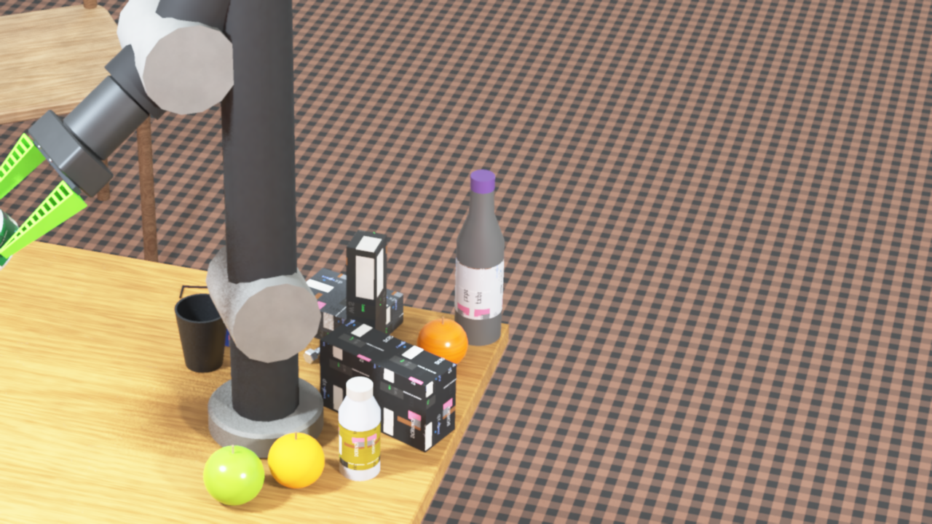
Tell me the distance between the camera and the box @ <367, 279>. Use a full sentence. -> Seen from the camera, the box @ <367, 279> lies at a depth of 2.7 m.
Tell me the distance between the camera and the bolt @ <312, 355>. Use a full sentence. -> Seen from the camera, the bolt @ <312, 355> lies at a depth of 2.8 m.
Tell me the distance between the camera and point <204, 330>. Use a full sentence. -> Seen from the camera, point <204, 330> lies at a depth of 2.7 m.
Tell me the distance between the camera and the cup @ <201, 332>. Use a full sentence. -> Seen from the camera, the cup @ <201, 332> lies at a depth of 2.7 m.
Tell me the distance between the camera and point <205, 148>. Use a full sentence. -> Seen from the camera, point <205, 148> lies at a depth of 5.0 m.
